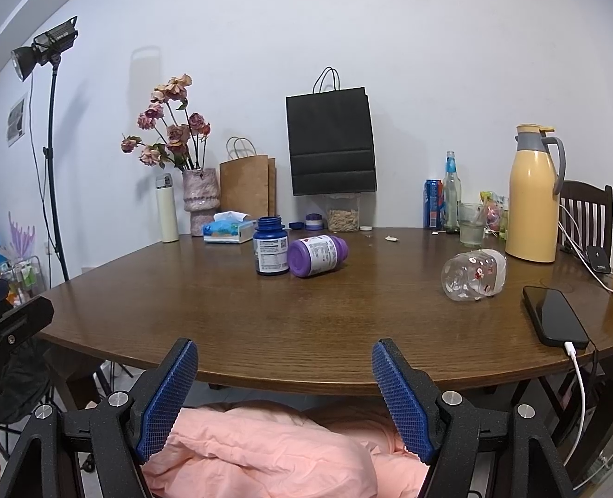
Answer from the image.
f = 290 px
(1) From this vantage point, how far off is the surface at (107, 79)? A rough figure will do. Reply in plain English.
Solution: Close to 95 centimetres.
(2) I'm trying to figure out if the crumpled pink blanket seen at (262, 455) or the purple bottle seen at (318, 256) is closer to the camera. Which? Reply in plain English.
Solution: That's the crumpled pink blanket.
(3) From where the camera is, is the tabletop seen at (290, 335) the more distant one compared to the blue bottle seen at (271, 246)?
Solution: no
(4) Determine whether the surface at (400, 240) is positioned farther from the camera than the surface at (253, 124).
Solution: no
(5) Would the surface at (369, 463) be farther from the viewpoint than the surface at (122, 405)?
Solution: yes
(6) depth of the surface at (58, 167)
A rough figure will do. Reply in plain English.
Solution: 111 centimetres or so.
